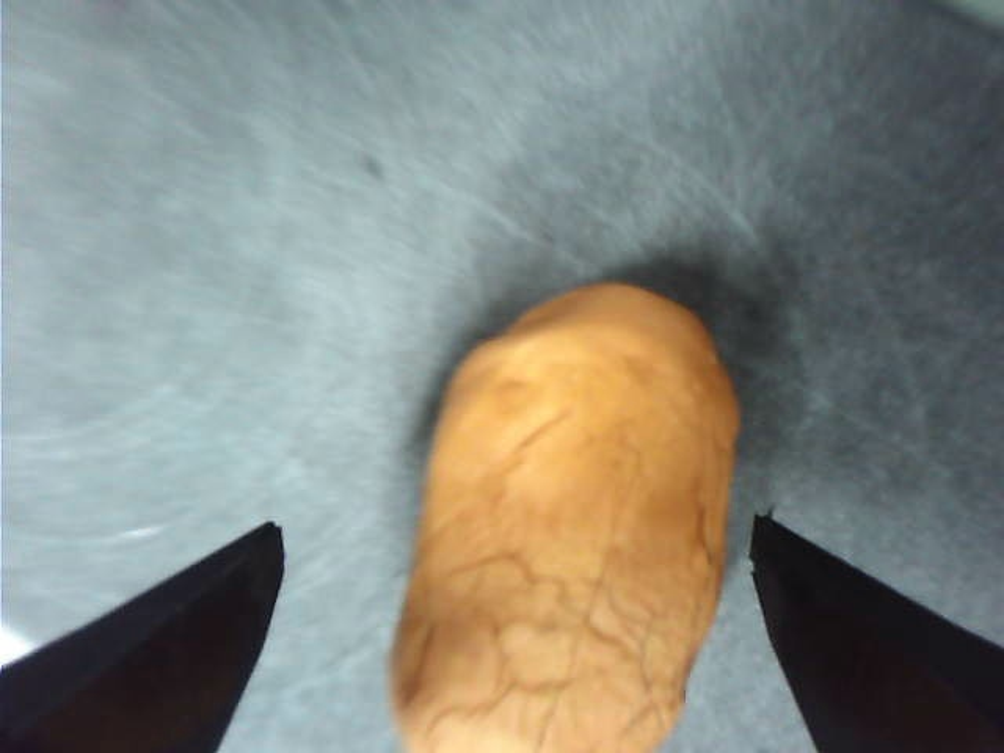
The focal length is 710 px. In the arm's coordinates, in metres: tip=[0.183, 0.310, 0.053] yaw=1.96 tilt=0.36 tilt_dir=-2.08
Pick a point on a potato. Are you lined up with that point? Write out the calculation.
Potato: pixel (573, 526)
Spot straight below the gripper: (520, 544)
Offset right in the image ≈ 0.012 m
Offset up in the image ≈ 0.010 m
Image right, in the arm's axes = (cos(yaw), sin(yaw)) = (cos(1.96), sin(1.96)) = (-0.379, 0.925)
Image up, in the arm's axes = (-sin(yaw), cos(yaw)) = (-0.925, -0.379)
Move = offset right × image right + offset up × image up = 0.012 × (-0.379, 0.925) + 0.010 × (-0.925, -0.379) = (-0.014, 0.007) m
New position = tip + move = (0.183, 0.310) + (-0.014, 0.007) = (0.169, 0.317) m
Length of the move = √((-0.014)² + 0.007²) = 0.016 m
Lined up (within 0.02 m)? 0.016 < 0.02, so yes
